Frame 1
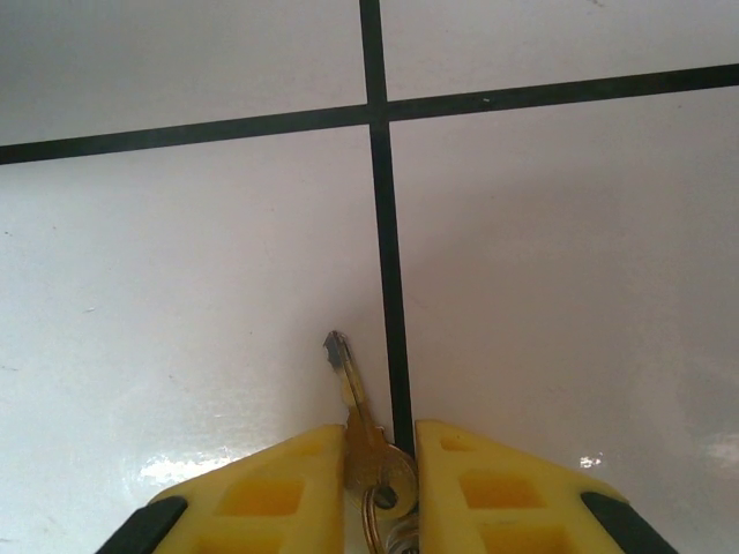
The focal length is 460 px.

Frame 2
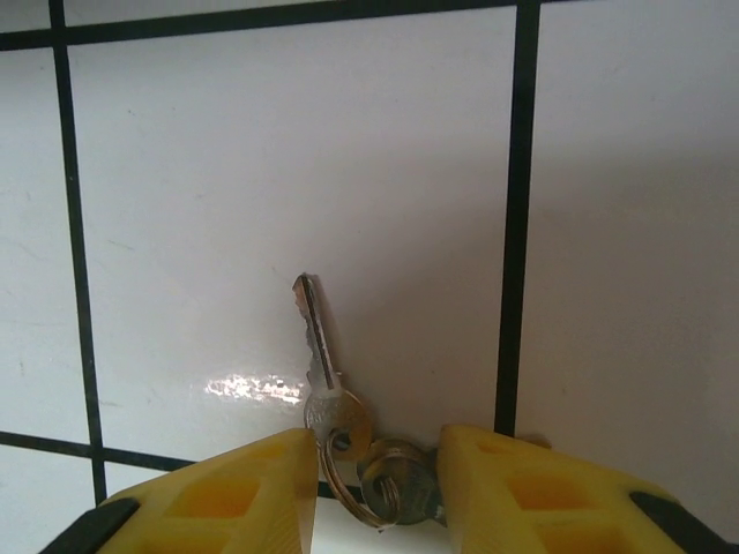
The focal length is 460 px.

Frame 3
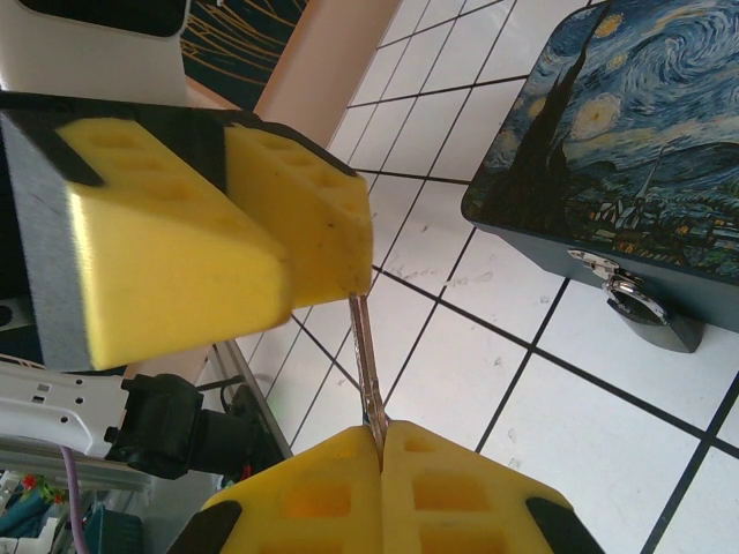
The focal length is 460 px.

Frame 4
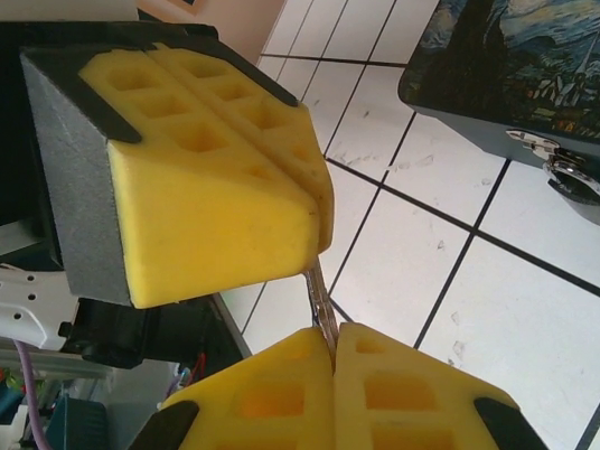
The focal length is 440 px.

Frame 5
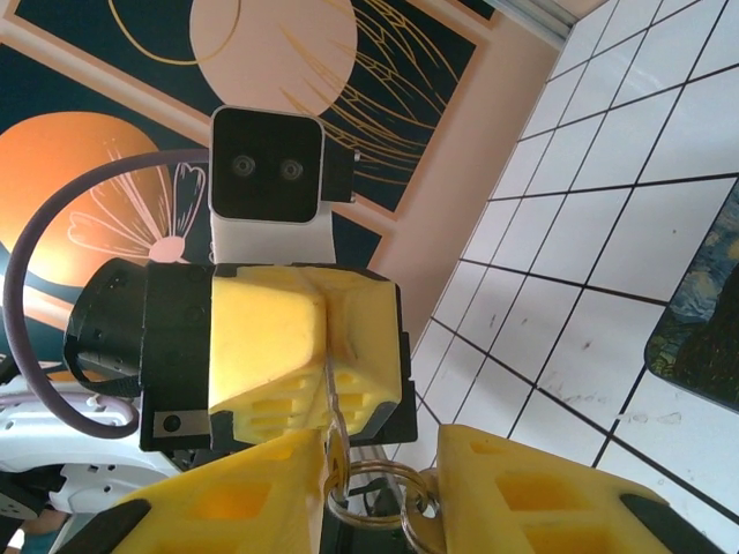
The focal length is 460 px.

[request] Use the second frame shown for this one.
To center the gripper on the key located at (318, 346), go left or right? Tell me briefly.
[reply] Easy: left.
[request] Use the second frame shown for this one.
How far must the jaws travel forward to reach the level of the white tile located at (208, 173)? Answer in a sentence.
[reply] That'd be 0.030 m.
